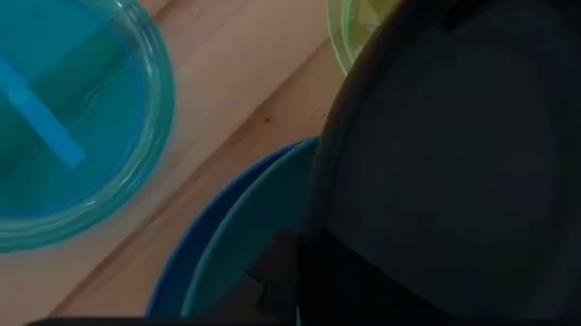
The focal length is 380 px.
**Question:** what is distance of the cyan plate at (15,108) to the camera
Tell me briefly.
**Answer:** Roughly 0.185 metres from the viewpoint.

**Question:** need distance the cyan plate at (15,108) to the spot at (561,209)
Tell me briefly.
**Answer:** Around 0.253 metres, point to point.

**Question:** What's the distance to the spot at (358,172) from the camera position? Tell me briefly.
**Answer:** Roughly 0.110 metres from the viewpoint.

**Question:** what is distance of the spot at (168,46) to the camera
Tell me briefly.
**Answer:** Its depth is about 0.213 metres.

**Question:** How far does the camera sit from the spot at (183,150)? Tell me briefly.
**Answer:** It's roughly 0.206 metres from the lens.

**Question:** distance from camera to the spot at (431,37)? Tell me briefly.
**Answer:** I'd say 0.111 metres.

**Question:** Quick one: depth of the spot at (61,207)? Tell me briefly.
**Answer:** Around 0.182 metres.

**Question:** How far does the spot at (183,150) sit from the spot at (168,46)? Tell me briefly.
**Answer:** Approximately 0.061 metres.

